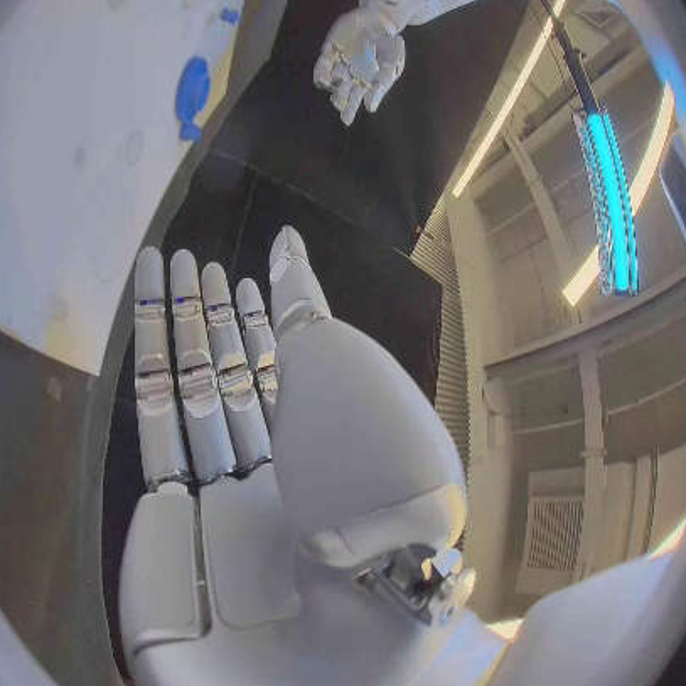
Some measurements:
Q1. Report the depth difference of the spot at (467, 235) with respect to the spot at (218, 250).
A1. roughly 1.49 m

Q2. Taking depth into account, what's the distance between the spot at (218, 250) and the spot at (484, 305)?
A2. roughly 2.27 m

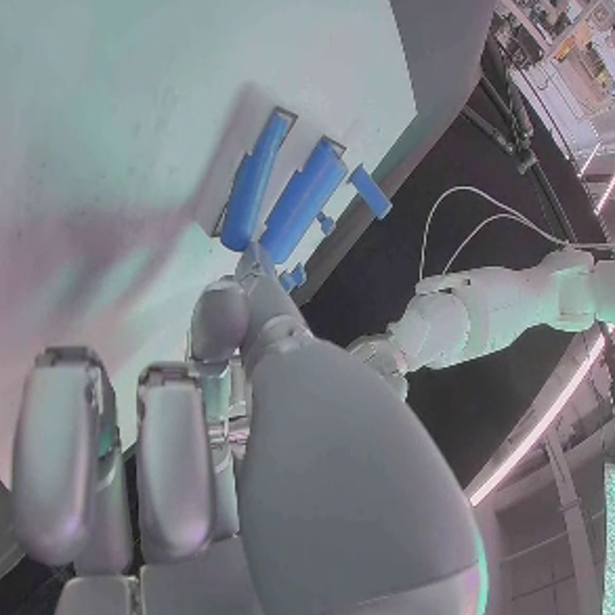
Q3. Report the depth difference of the spot at (315, 194) with respect to the spot at (80, 242).
A3. roughly 0.07 m

Q4. Taking depth into account, what's the distance between the spot at (80, 242) and the spot at (311, 244)?
A4. roughly 0.27 m

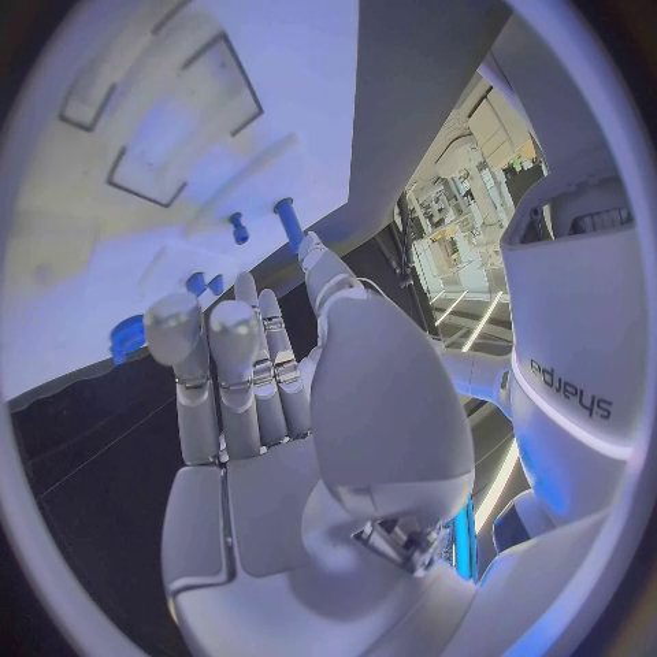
Q5. Report the depth difference of the spot at (325, 186) with respect to the spot at (259, 207).
A5. roughly 0.04 m

Q6. Taking depth into account, what's the distance between the spot at (232, 252) and the spot at (453, 167)?
A6. roughly 2.87 m

